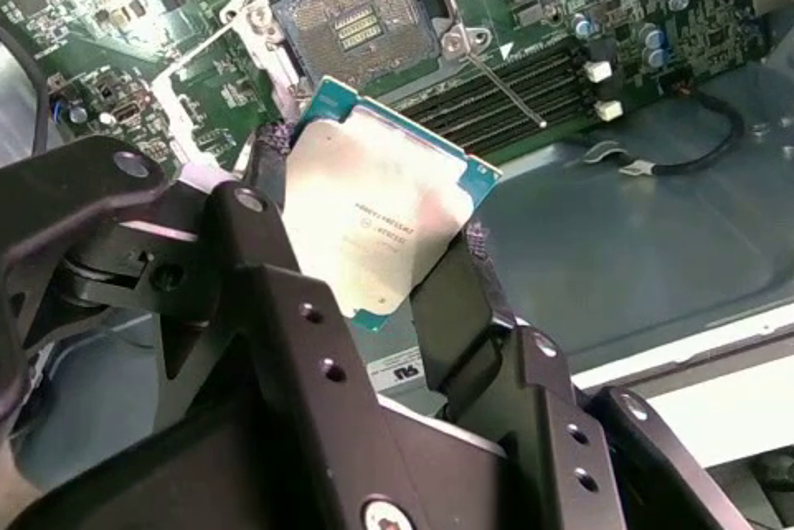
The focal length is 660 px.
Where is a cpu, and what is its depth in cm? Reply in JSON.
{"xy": [378, 208], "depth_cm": 14.5}
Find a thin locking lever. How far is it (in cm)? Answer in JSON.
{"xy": [507, 89], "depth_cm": 29.7}
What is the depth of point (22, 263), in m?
0.080
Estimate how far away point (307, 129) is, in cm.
13.5
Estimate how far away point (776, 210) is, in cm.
22.2
